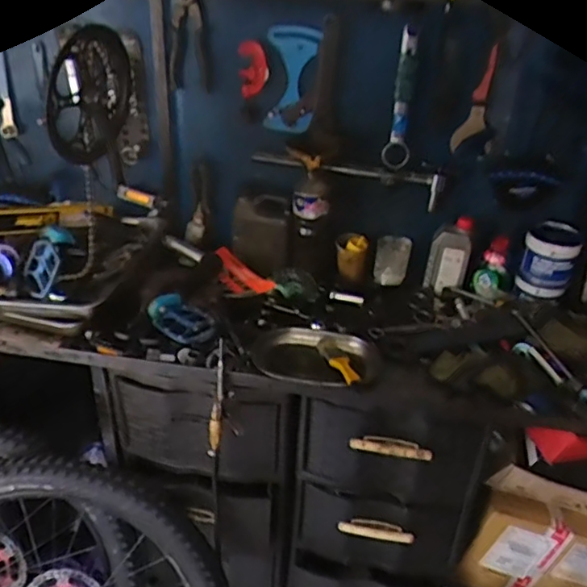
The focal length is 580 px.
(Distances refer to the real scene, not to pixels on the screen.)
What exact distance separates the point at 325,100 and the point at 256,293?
40.3 centimetres

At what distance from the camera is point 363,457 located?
1.056 meters

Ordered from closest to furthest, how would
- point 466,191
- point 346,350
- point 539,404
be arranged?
point 539,404
point 346,350
point 466,191

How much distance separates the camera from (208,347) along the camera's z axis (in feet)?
3.411

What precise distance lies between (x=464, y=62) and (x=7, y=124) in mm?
946

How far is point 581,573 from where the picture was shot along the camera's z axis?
1.202 metres

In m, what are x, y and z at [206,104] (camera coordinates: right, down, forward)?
(-0.175, -0.382, 1.179)

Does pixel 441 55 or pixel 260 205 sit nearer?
pixel 441 55

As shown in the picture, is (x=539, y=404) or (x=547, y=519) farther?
(x=547, y=519)

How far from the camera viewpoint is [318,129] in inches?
45.50

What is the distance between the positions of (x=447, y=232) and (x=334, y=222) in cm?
23.6

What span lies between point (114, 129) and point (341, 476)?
75.4 cm

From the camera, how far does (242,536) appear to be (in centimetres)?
117.6

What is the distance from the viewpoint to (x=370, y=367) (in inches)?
41.91

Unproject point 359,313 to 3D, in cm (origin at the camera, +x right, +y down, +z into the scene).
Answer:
(13.8, 4.1, 122.5)

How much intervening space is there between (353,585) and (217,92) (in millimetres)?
1045

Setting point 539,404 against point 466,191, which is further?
point 466,191

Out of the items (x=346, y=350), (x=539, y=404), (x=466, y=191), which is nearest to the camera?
(x=539, y=404)

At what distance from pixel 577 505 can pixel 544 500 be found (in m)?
0.065

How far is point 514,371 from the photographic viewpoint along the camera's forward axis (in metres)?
1.023

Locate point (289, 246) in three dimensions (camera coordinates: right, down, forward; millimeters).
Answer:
(-8, -101, 1247)

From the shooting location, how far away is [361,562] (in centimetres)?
121.4

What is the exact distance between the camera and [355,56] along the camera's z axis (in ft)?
3.479
